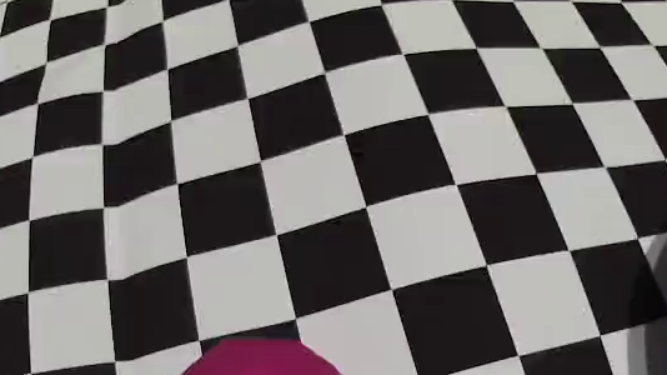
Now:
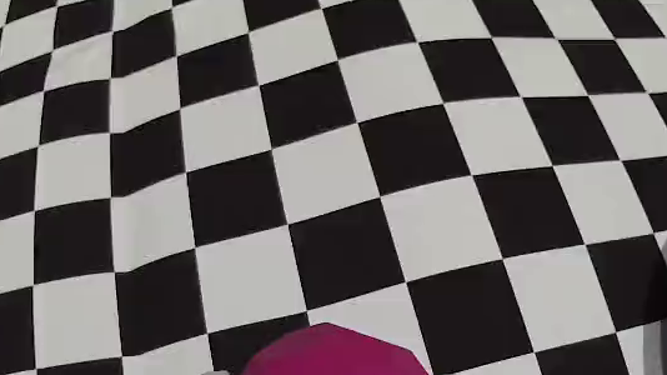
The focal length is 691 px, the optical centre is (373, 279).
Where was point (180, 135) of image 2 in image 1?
[171, 147]
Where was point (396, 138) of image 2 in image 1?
[383, 147]
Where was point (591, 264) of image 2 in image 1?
[575, 269]
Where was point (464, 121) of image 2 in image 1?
[448, 132]
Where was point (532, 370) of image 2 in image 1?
[520, 373]
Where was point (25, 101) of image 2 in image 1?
[20, 114]
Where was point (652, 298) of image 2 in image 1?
[636, 301]
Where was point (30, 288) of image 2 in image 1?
[25, 295]
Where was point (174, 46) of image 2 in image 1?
[165, 60]
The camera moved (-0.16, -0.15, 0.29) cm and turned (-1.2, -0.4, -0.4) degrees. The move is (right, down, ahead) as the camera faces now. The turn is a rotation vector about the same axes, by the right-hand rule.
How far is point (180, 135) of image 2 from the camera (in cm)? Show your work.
Match in image 1: (171, 147)
Lens distortion: too large to triangulate
Depth ≈ 15.6 cm
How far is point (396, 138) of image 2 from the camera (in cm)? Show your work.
Match in image 1: (383, 147)
Lens distortion: small
Without the rotation = (383, 147) rotated by (1.2, 0.4, 0.4) degrees = (389, 132)
Parallax in x = 389 - 396 = -7 px, too small to triangulate
Depth ≈ 14.9 cm
